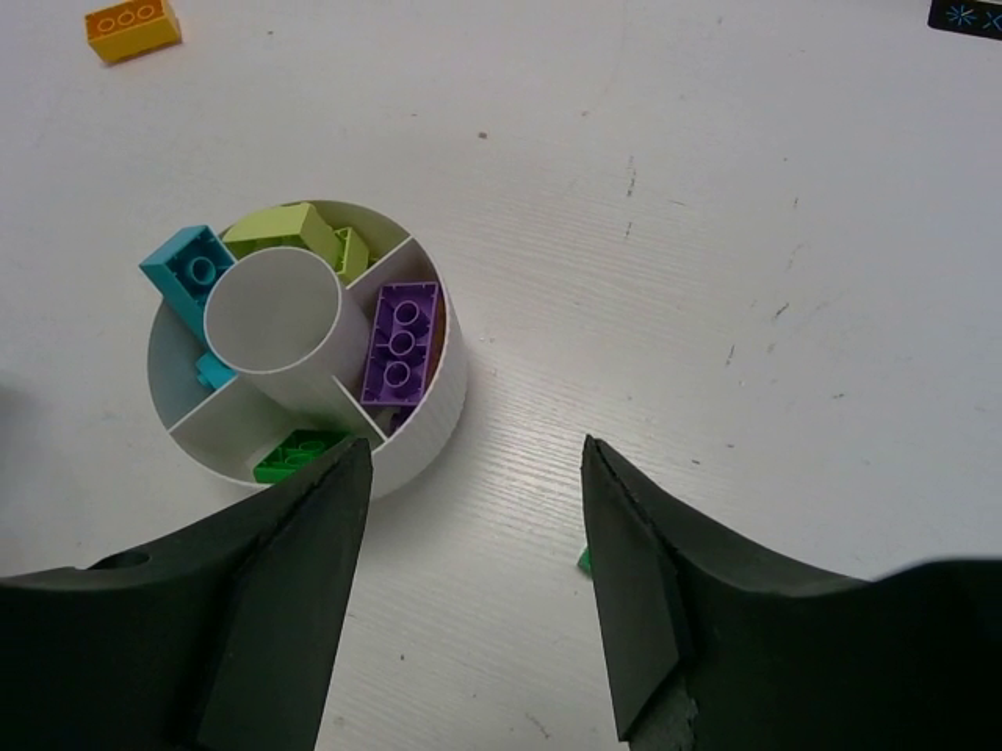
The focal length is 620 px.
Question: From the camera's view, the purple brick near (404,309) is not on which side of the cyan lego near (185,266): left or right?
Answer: left

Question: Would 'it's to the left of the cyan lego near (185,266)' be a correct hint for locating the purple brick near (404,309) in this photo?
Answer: no

